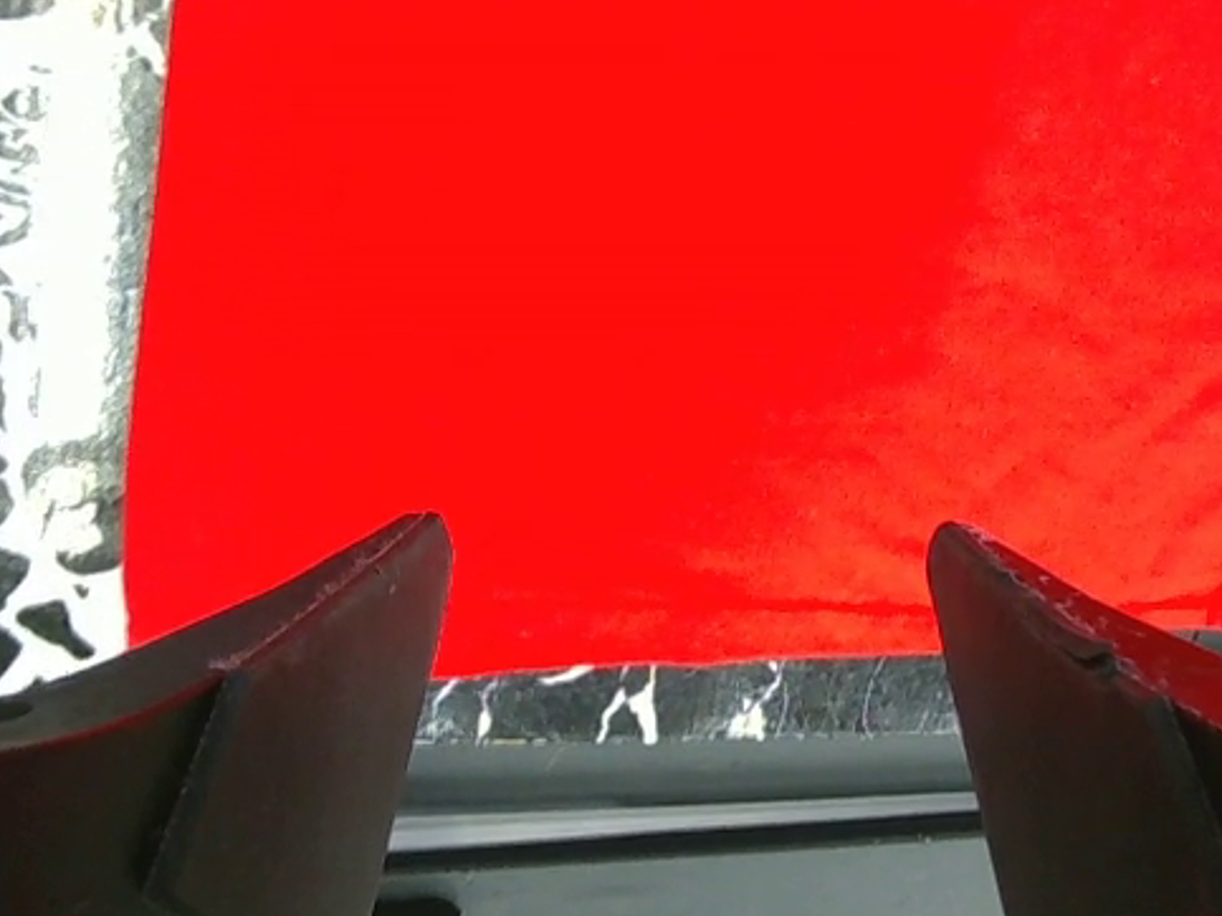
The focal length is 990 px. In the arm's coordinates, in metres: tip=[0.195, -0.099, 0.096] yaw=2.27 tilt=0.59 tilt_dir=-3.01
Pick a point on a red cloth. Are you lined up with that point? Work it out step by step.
Red cloth: pixel (704, 198)
Spot straight below the gripper: (562, 370)
Offset right in the picture: about 0.033 m
Offset up in the picture: about 0.038 m
Picture right, in the arm's axes = (cos(yaw), sin(yaw)) = (cos(2.27), sin(2.27)) = (-0.644, 0.765)
Picture up, in the arm's axes = (-sin(yaw), cos(yaw)) = (-0.765, -0.644)
Move = offset right * picture right + offset up * picture up = 0.033 * (-0.644, 0.765) + 0.038 * (-0.765, -0.644) = (-0.050, 0.001) m
New position = tip + move = (0.195, -0.099) + (-0.050, 0.001) = (0.145, -0.098) m
Length of the move = sqrt((-0.050)^2 + 0.001^2) = 0.050 m
Lined up (within 0.02 m)? 0.050 >= 0.02, so no
